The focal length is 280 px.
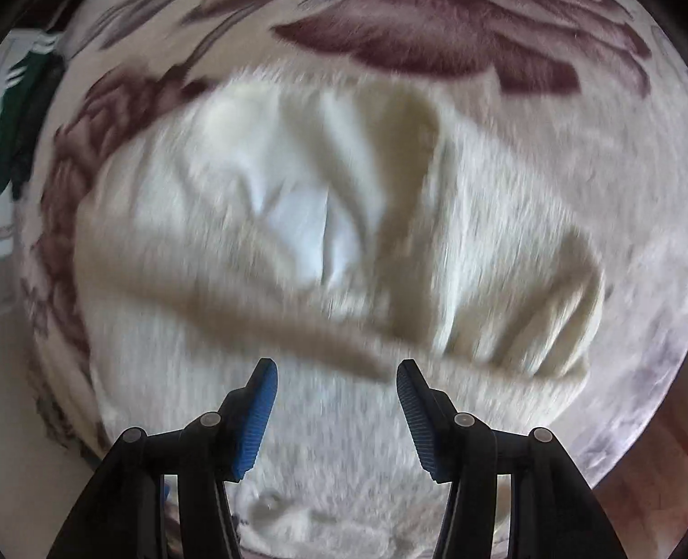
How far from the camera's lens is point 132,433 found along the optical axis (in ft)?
0.181

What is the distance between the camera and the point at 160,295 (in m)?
0.137

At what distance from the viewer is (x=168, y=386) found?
5.36 inches

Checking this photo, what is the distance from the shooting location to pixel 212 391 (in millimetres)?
133

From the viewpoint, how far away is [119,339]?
0.142 meters

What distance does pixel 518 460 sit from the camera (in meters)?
0.053

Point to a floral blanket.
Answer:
(430, 36)
